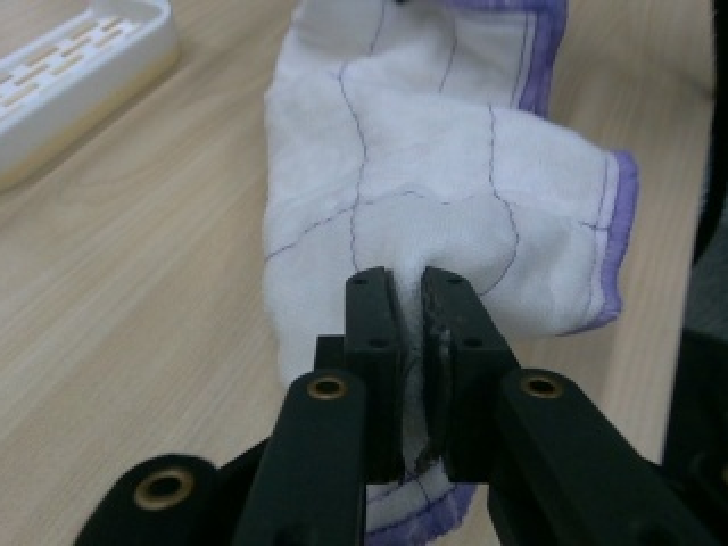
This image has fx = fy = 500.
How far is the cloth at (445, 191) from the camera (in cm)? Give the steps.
Actual size ≈ 12.3 cm
Edge pixels: (269, 191), (635, 191)
Apparent size = 635 − 269 = 366 px
Distance from the camera = focal length × actual size / apparent size = 500 × 12.3 / 366 = 16.8 cm
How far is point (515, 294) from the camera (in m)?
0.127
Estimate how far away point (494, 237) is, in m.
0.127
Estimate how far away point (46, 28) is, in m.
0.310
